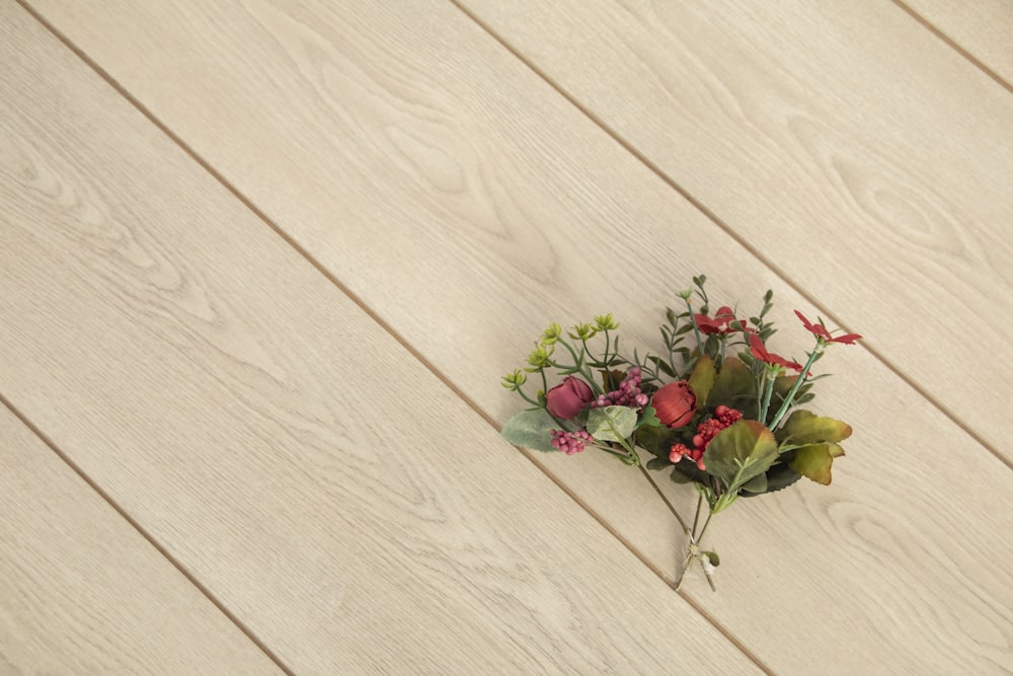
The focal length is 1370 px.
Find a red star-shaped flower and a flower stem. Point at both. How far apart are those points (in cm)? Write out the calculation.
Red star-shaped flower: pixel (826, 332), depth ≈ 87.5 cm
Flower stem: pixel (797, 384), depth ≈ 89.2 cm
Offset across the image ≈ 3.7 cm
Depth offset = 89.2 - 87.5 = 1.7 cm
Total distance = √(offset across the image² + depth offset²) = √(3.7² + 1.7²) = 4.1 cm
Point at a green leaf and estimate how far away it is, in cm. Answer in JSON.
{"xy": [812, 429], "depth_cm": 90.6}
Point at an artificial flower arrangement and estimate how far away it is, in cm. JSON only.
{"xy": [685, 406], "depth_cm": 89.6}
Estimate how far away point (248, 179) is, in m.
1.03
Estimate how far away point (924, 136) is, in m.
1.01
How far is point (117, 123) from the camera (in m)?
1.04
